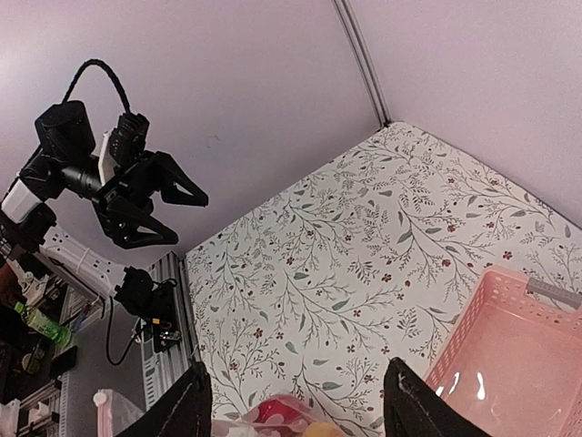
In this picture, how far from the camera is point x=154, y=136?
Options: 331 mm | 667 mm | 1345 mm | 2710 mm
667 mm
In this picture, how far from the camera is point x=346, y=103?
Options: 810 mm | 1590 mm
810 mm
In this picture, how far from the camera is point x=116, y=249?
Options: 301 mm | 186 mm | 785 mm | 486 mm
785 mm
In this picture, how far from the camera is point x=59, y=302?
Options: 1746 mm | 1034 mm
1034 mm
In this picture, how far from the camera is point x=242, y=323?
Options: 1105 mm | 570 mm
570 mm
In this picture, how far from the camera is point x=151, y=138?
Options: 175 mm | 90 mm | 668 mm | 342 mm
668 mm
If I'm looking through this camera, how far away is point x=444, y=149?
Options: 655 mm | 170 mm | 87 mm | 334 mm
655 mm
